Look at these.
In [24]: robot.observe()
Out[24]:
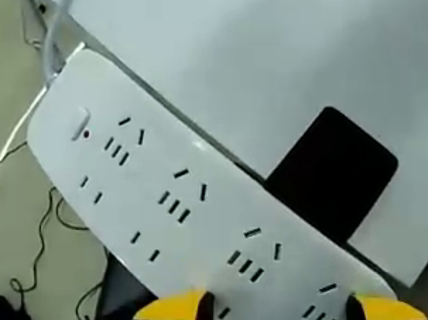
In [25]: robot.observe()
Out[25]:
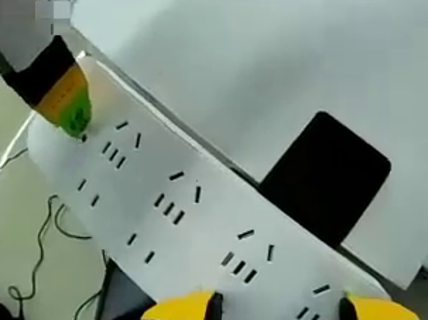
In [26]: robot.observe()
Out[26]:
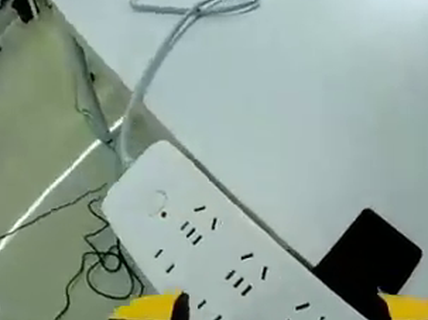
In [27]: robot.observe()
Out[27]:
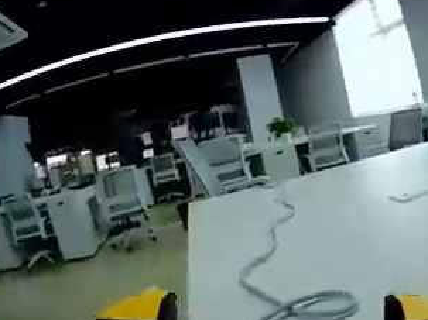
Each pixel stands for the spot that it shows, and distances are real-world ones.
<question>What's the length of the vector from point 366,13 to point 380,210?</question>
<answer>I'd say 397.5 centimeters.</answer>
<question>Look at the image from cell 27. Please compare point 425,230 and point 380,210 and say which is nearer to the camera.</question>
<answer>Looks like point 425,230.</answer>
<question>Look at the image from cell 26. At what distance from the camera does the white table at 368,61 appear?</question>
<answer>About 22.4 centimeters.</answer>
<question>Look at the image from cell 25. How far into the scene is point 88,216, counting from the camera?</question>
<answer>Depth: 14.4 centimeters.</answer>
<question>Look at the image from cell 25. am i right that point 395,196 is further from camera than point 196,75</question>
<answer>No</answer>
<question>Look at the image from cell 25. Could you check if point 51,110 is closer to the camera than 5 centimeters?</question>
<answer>No</answer>
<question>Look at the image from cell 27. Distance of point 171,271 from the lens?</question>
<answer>It's roughly 230.6 centimeters from the lens.</answer>
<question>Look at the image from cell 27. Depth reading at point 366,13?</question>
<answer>Depth: 336.0 centimeters.</answer>
